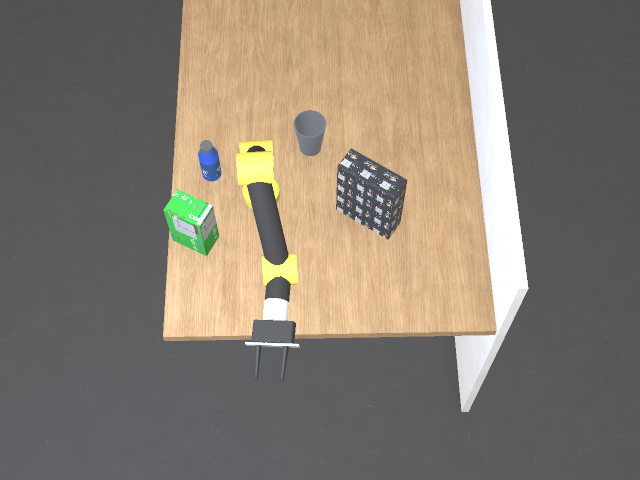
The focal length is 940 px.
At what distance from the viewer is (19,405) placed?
2.712 metres

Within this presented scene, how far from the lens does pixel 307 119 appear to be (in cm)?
233.6

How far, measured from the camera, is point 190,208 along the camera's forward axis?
2.130 metres

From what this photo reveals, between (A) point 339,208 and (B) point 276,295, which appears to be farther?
(A) point 339,208

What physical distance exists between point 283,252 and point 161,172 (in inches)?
45.48

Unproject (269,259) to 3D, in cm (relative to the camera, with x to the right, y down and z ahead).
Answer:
(-10.9, 4.2, 202.9)

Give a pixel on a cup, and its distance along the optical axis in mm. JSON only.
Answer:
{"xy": [310, 131], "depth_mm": 2375}

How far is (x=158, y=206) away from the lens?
9.873 ft

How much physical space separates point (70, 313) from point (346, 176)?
1.139m

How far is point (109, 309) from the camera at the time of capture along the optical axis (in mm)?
2848

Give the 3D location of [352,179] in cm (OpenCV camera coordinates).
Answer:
(7.4, -13.7, 213.0)

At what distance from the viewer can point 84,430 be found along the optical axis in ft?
8.788

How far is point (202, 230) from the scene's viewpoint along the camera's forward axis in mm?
2140

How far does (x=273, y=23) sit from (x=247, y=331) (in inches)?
35.50

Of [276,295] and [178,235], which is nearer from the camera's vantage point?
[276,295]

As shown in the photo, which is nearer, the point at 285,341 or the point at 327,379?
the point at 285,341

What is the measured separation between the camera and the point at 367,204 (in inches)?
85.98

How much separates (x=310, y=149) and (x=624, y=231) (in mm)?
1187

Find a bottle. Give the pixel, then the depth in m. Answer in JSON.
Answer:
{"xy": [209, 161], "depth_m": 2.260}
